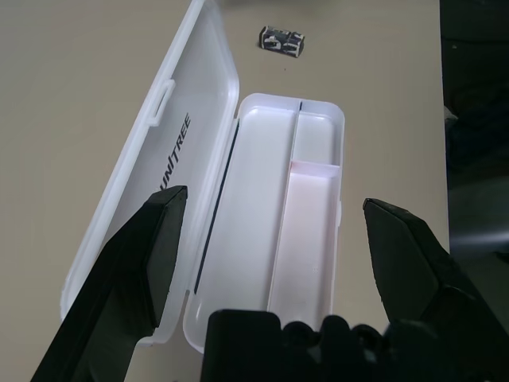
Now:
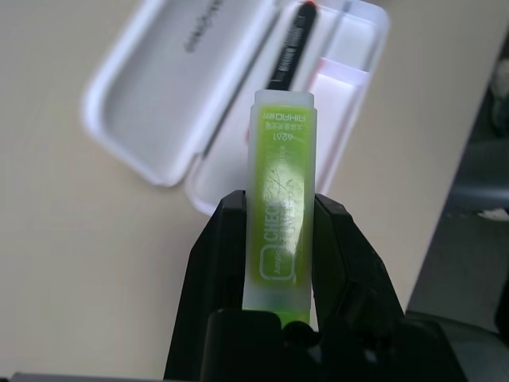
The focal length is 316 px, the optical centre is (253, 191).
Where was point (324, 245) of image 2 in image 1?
on the gripper
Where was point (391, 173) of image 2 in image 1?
hidden
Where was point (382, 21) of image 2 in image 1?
[337, 114]
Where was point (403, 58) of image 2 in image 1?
[364, 143]
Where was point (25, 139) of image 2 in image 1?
out of view
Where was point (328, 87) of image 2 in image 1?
[304, 186]
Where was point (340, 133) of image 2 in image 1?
[329, 230]
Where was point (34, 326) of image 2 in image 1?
out of view
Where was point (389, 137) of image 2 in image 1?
hidden
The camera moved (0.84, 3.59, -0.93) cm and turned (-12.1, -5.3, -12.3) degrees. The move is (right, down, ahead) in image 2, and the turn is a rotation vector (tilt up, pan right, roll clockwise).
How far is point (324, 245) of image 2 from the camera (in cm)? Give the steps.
Match in image 1: it moves with the camera, so can't triangulate
Depth ~ 9.9 cm
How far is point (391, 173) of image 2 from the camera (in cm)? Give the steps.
Match in image 1: hidden, so can't triangulate
Depth ~ 21.7 cm
